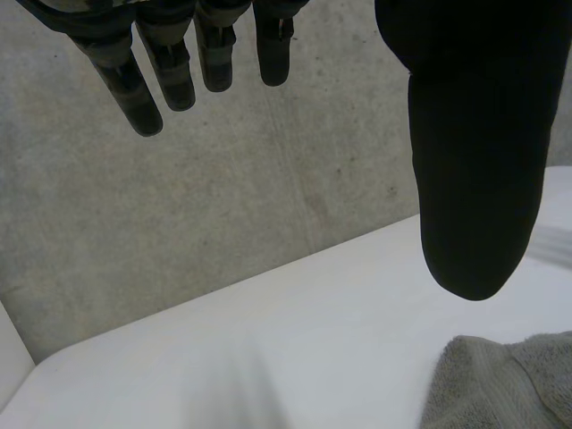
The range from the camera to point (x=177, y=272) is 68.7cm.
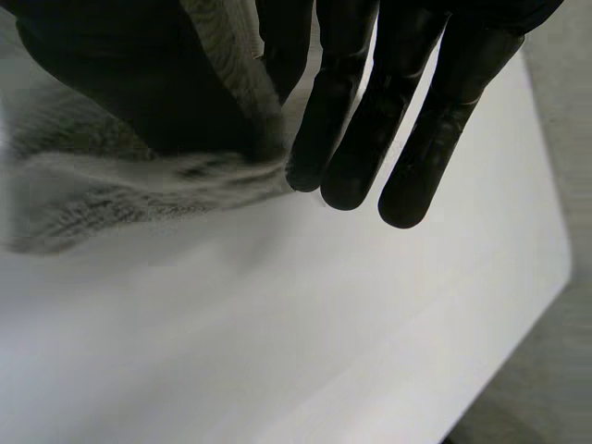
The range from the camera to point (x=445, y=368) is 37.9cm.
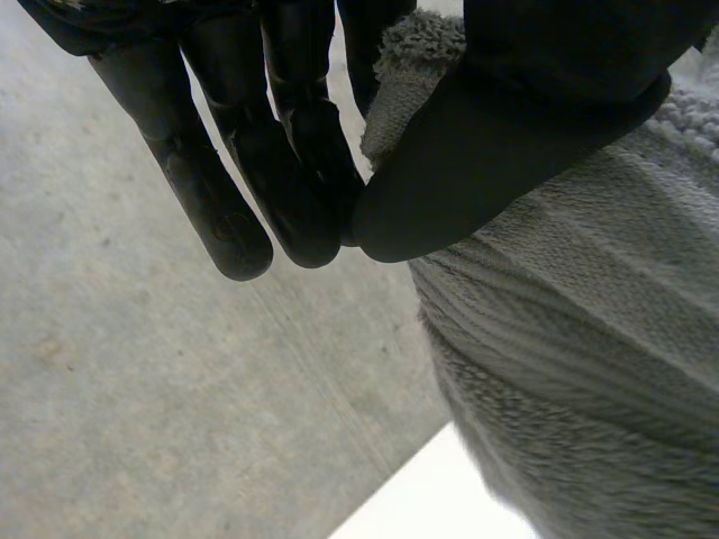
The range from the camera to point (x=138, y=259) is 57.1cm.
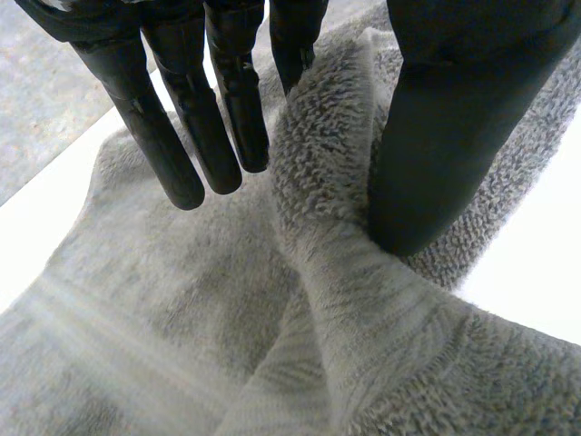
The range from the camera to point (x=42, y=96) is 53.0cm.
